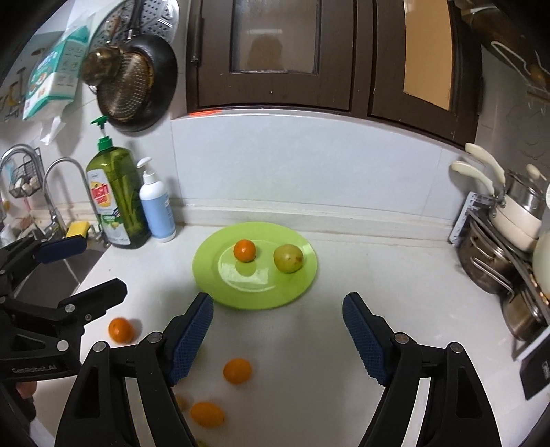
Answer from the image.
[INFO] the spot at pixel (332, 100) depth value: 0.374 metres
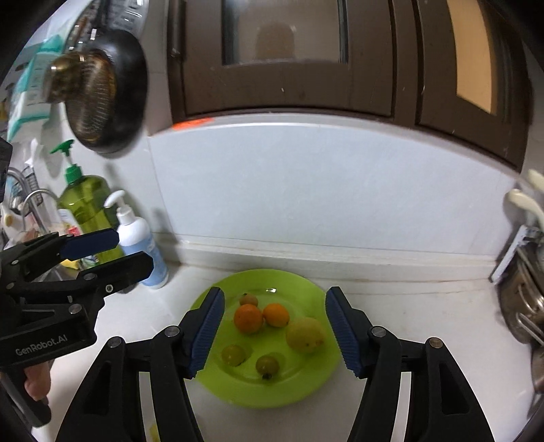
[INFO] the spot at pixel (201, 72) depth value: 0.247 metres
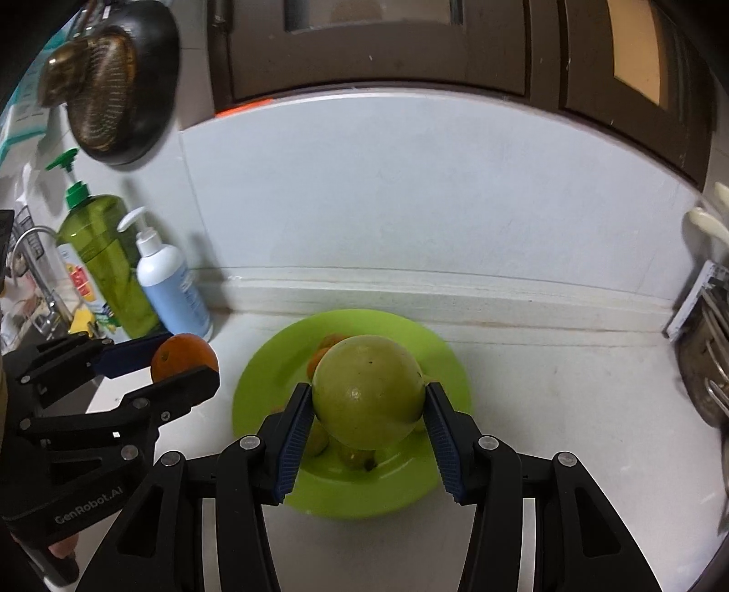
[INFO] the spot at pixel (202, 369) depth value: 0.118 metres
